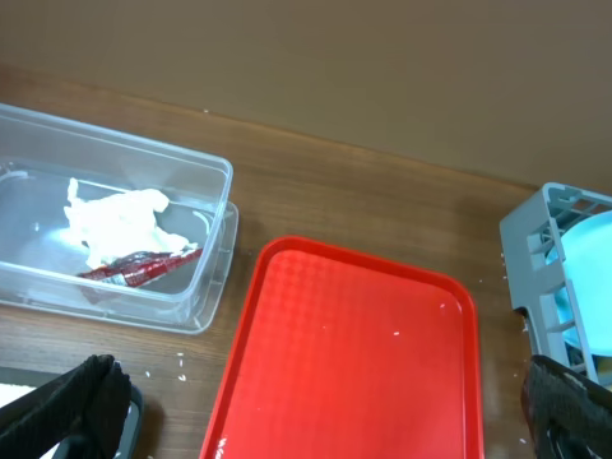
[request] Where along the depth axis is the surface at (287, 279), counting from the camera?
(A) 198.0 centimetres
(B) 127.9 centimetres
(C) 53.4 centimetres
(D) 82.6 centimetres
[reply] (C) 53.4 centimetres
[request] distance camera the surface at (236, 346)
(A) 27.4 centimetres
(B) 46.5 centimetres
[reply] (B) 46.5 centimetres
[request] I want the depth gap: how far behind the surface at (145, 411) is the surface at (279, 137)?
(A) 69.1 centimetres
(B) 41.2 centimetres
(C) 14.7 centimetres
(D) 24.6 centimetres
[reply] (D) 24.6 centimetres
